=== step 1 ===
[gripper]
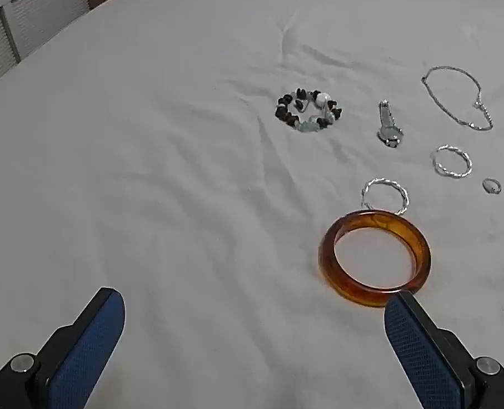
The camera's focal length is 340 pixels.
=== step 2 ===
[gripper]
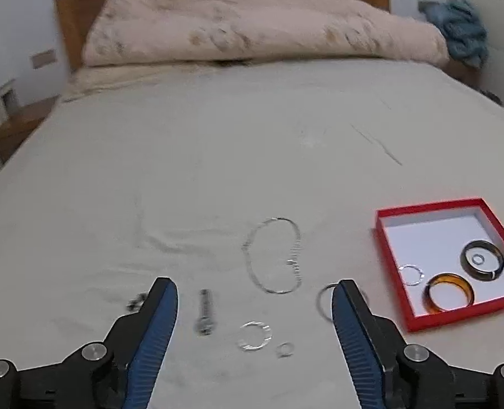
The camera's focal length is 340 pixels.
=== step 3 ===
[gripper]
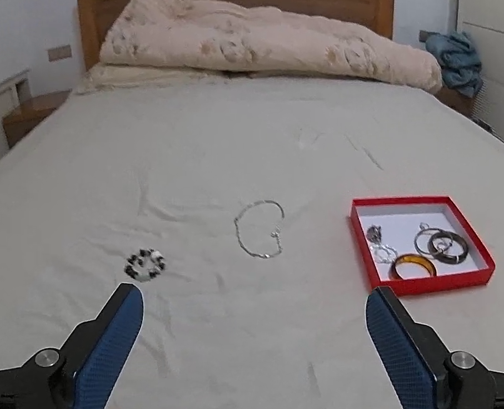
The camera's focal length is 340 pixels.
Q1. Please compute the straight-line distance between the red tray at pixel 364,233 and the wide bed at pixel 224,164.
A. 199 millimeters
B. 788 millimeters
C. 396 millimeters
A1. C.

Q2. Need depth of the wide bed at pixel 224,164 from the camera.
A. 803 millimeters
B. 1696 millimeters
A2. A.

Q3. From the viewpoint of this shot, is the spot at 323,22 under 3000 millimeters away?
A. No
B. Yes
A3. B.

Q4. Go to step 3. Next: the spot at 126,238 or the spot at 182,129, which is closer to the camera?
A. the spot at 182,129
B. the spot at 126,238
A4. B.

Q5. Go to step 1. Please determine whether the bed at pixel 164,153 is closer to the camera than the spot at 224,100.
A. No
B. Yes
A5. B.

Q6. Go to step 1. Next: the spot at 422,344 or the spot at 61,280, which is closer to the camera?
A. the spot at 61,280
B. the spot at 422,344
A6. B.

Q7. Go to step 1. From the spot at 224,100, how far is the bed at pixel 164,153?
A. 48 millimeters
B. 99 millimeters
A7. B.

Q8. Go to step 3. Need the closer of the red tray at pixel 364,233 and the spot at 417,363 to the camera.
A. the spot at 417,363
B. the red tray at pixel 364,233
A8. A.

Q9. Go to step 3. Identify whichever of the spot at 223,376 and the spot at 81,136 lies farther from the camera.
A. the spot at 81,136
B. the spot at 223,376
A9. A.

